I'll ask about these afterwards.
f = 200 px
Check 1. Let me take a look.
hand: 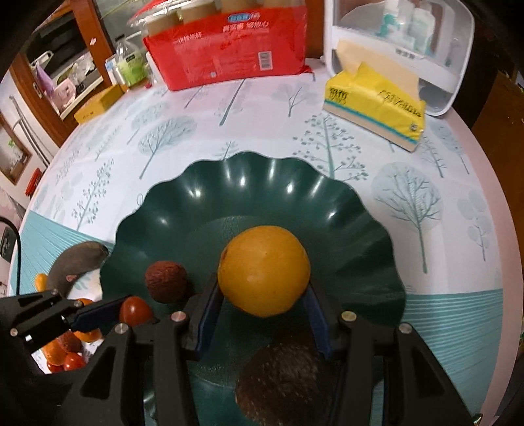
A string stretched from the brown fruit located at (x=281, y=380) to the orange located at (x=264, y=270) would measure 54 mm.
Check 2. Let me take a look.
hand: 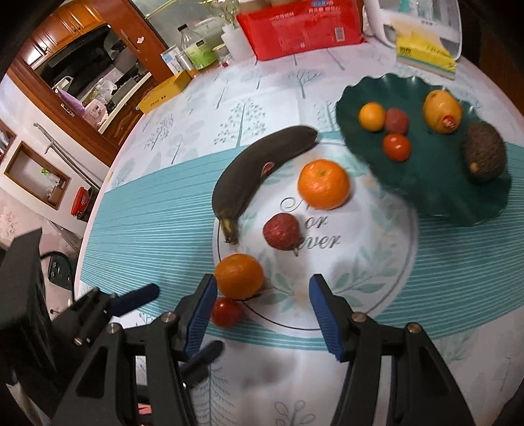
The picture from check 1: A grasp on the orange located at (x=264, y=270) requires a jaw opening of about 48 mm.
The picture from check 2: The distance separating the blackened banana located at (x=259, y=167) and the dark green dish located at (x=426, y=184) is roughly 172 mm.
